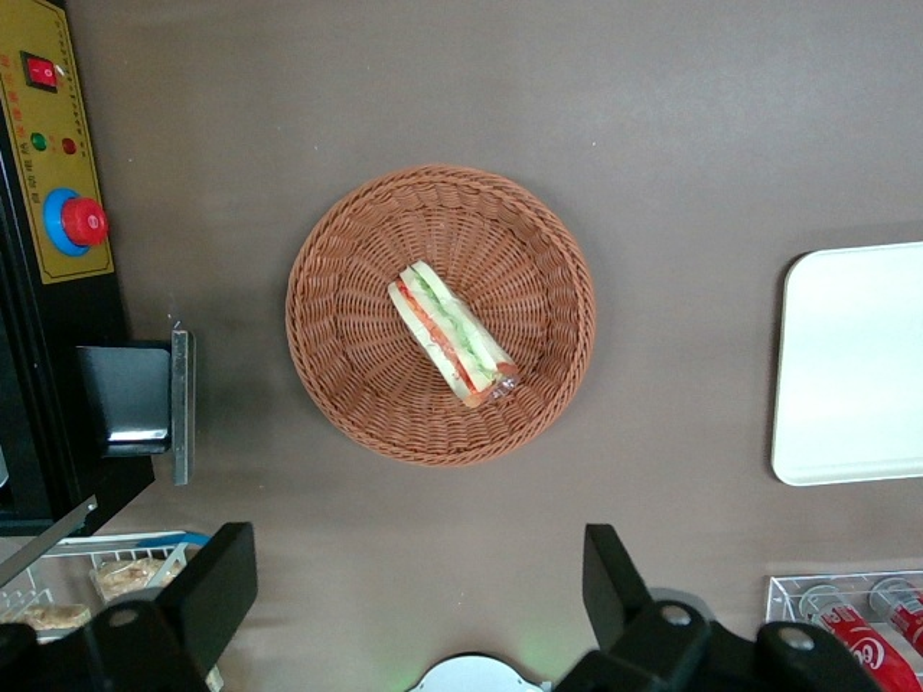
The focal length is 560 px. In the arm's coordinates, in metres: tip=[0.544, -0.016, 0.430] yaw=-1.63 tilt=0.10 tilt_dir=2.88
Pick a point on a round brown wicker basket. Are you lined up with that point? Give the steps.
Round brown wicker basket: at (505, 253)
Where the gripper would land: (456, 310)
Gap right in the image ≈ 0.046 m
Gap up in the image ≈ 0.046 m
Image right, in the arm's axes = (cos(yaw), sin(yaw)) = (cos(-1.63), sin(-1.63)) = (-0.059, -0.998)
Image up, in the arm's axes = (-sin(yaw), cos(yaw)) = (0.998, -0.059)
Move = gap right × image right + gap up × image up = 0.046 × (-0.059, -0.998) + 0.046 × (0.998, -0.059) = (0.043, -0.049) m
New position = tip + move = (0.544, -0.016) + (0.043, -0.049) = (0.587, -0.065) m
Distance to move = √(0.043² + (-0.049)²) = 0.065 m
Lined up (within 0.02 m)? 0.065 ≥ 0.02, so no
